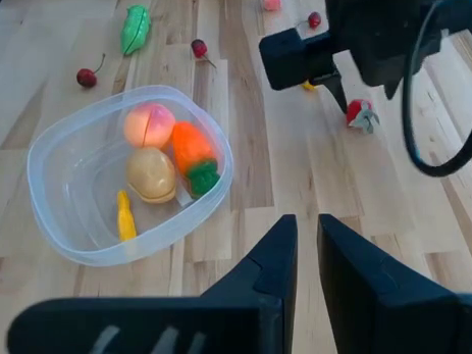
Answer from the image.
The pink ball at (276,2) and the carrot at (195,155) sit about 12.7 inches from each other.
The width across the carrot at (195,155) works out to 1.5 inches.
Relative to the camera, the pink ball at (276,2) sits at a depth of 20.1 inches.
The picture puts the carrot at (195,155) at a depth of 12.5 inches.
